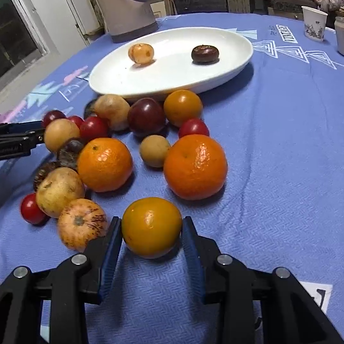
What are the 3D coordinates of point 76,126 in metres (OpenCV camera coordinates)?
(-0.108, -0.052, 0.202)

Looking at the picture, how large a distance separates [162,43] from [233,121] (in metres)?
0.266

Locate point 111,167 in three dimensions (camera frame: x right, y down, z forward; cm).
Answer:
(-4.6, -0.3, 14.4)

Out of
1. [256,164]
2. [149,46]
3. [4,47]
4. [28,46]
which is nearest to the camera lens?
[256,164]

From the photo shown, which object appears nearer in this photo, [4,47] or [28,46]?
[4,47]

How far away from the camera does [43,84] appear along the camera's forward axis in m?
0.427

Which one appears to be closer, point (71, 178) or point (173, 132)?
point (71, 178)

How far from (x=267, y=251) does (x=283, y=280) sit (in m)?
0.054

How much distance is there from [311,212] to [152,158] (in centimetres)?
13.5

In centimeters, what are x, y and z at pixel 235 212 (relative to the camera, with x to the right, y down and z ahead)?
(4.5, 2.9, 13.4)

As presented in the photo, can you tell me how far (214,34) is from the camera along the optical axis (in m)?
0.295

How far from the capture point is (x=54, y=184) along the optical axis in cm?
13.9

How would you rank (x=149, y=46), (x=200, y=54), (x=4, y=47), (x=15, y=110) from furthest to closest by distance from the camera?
(x=4, y=47)
(x=15, y=110)
(x=149, y=46)
(x=200, y=54)

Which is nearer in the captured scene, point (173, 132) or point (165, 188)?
point (165, 188)

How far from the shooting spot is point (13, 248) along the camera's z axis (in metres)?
0.145

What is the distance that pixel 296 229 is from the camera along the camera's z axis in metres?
0.115

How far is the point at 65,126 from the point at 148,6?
0.523m

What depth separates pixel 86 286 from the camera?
6.0 centimetres

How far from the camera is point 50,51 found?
1.100 m

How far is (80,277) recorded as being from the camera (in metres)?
0.064

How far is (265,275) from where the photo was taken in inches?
2.81

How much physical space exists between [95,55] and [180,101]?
470 mm

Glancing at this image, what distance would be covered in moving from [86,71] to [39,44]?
1.236m
